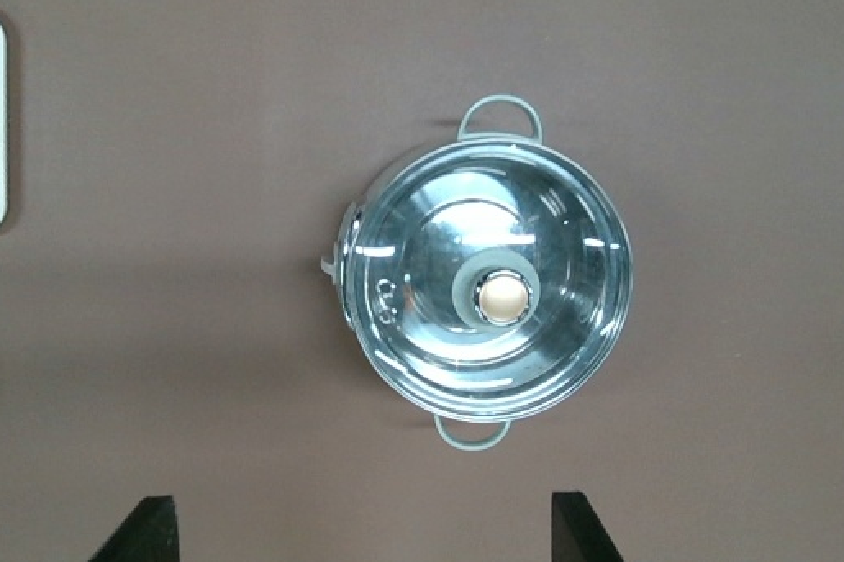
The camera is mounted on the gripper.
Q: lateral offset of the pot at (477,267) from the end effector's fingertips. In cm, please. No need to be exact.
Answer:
right: 7 cm
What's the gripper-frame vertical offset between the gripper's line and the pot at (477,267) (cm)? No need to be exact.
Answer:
up: 3 cm
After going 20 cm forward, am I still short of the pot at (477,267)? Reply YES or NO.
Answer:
YES
